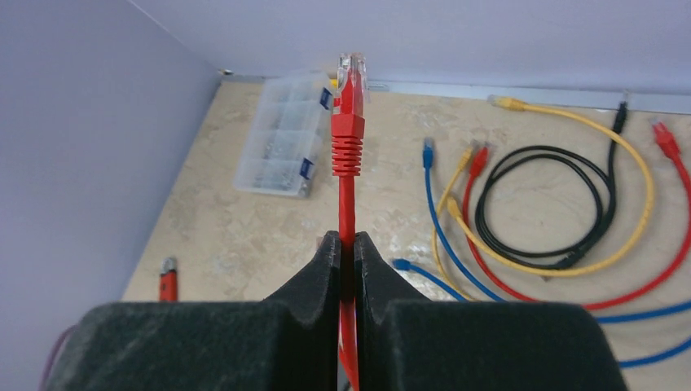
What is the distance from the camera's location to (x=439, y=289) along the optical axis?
40.7cm

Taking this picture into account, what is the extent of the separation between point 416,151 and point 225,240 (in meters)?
0.35

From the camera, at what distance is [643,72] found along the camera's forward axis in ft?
1.18

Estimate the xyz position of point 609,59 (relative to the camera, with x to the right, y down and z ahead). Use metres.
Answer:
(0.265, -0.145, 0.360)

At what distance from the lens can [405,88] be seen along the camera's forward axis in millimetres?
525

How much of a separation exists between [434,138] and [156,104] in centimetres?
57.7

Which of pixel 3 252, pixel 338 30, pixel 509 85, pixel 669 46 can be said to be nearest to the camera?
pixel 669 46

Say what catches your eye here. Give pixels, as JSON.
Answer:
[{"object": "red cable", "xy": [348, 204]}]

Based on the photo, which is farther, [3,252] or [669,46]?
[3,252]

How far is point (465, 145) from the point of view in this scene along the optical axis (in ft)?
1.46

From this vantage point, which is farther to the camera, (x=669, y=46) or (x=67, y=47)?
(x=67, y=47)

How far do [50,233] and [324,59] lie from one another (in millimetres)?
566

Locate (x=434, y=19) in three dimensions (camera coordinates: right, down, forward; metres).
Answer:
(0.093, -0.205, 0.397)

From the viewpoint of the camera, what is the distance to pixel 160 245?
0.69 meters

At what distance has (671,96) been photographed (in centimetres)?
35.5

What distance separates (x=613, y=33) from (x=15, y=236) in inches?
34.18

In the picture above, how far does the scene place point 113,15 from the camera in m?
0.62

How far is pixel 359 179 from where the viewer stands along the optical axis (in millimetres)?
509
